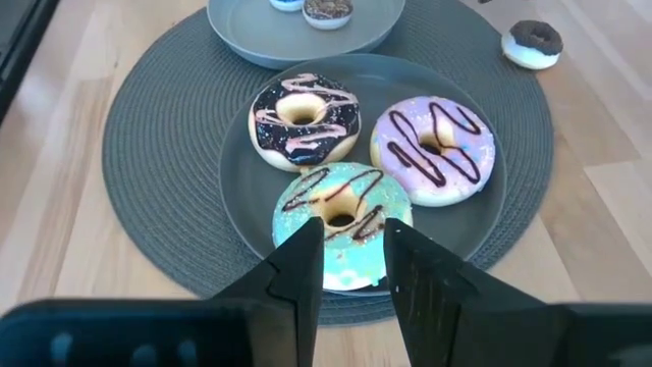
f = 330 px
Q: If the small brown-iced donut at pixel (535, 43) slid into the green donut at pixel (341, 208), which way would the green donut at pixel (341, 208) get knocked from the camera's view, left or right? Answer in JSON.
A: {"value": "left"}
Q: If this camera image were flipped horizontally once, which side of the green donut at pixel (341, 208) would the small brown-iced donut at pixel (535, 43) be on: left or right? Answer in JSON.
A: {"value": "left"}
